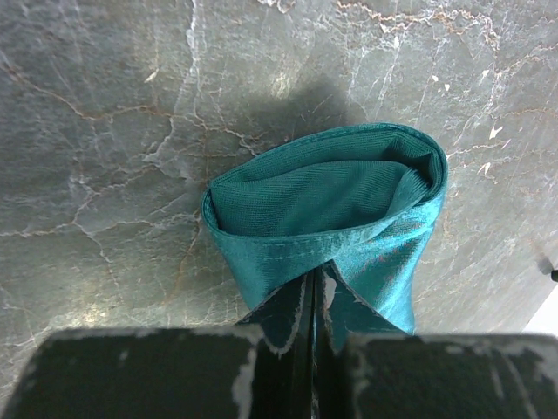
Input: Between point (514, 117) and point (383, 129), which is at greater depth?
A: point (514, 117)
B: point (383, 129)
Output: A
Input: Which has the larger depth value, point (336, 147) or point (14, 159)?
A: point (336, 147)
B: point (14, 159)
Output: A
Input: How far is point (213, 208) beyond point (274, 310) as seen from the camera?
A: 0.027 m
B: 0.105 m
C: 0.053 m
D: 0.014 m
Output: A
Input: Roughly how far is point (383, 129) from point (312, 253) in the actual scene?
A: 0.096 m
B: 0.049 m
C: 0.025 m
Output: B
